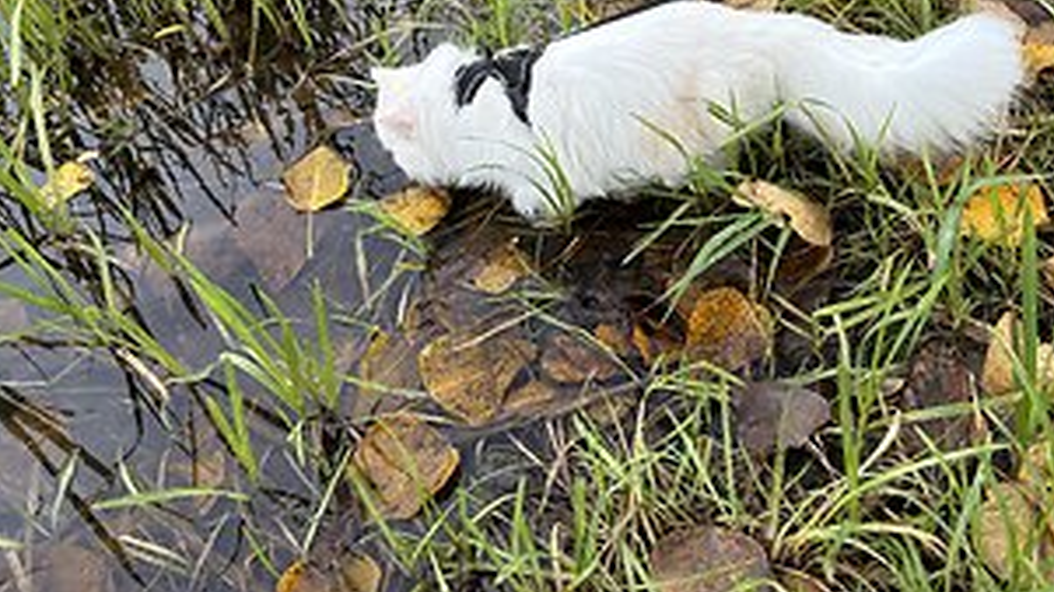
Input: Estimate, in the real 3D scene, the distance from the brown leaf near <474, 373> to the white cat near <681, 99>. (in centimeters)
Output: Roughly 31.9 centimeters in a straight line.
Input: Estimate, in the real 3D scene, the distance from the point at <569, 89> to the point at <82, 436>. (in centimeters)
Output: Roughly 56.1 centimeters in a straight line.
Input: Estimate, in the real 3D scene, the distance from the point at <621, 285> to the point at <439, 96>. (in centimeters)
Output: Roughly 25.9 centimeters in a straight line.
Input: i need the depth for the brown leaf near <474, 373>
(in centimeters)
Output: 136.2 centimeters or so.
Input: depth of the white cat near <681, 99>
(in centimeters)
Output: I'd estimate 137.0 centimeters.
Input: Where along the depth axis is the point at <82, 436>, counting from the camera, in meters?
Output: Close to 1.374 meters.
